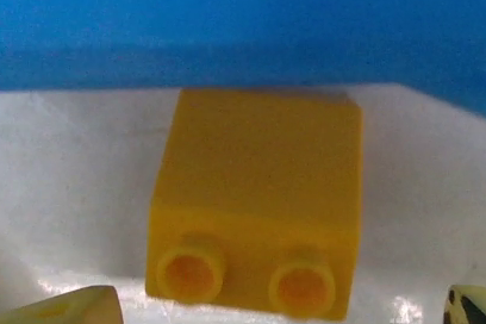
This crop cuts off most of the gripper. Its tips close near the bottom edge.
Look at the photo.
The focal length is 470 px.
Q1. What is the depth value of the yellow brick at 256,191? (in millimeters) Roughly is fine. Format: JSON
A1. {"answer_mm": 73}

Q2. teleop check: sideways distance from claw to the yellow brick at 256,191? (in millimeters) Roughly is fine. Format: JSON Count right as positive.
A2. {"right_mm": -4}

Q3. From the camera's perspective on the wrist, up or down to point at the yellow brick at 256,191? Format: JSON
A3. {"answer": "up"}

